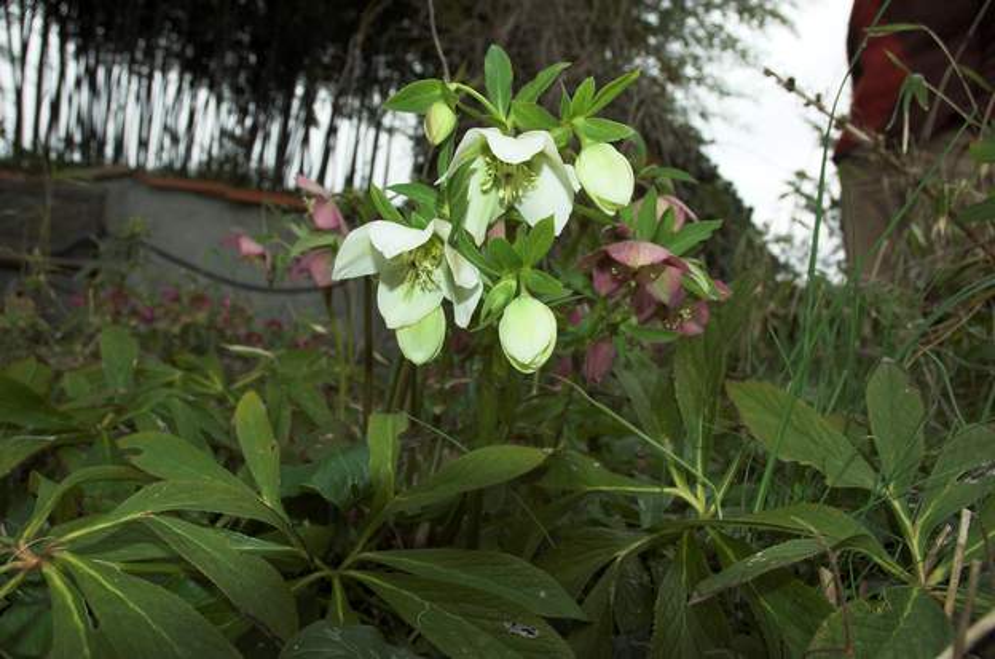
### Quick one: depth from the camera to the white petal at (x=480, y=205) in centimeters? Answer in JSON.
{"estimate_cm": 60.7}

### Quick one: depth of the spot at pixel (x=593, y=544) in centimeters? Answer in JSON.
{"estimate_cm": 64.3}

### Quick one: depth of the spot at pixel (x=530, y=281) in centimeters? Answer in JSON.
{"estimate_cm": 60.5}

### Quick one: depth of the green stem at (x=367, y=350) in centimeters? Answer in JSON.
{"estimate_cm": 78.6}

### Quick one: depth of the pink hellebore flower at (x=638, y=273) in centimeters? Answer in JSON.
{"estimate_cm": 66.7}

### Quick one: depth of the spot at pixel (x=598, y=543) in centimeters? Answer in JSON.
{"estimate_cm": 64.4}

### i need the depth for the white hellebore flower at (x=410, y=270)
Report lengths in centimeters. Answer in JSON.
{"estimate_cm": 61.8}

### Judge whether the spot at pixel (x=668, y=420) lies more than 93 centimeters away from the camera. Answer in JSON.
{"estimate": false}

